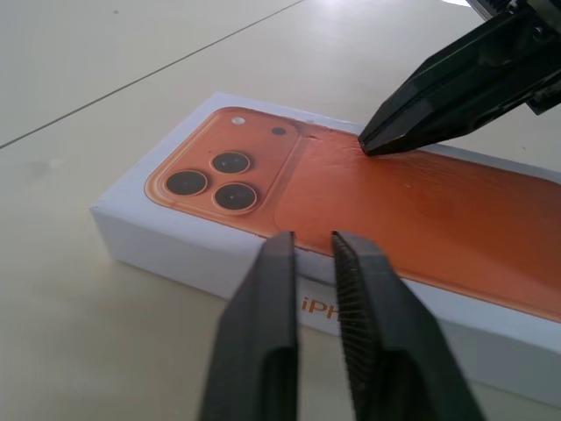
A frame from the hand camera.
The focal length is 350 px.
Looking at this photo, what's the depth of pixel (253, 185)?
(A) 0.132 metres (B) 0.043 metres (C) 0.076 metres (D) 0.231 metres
A
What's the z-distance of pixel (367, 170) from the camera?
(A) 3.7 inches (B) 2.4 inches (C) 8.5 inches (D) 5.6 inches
D
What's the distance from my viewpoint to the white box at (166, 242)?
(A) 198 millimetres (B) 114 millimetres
B
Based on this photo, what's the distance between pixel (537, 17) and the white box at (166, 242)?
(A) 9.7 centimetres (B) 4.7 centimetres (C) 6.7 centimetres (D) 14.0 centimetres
D
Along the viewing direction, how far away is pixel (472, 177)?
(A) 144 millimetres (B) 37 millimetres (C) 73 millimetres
A
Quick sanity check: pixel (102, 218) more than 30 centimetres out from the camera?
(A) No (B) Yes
A
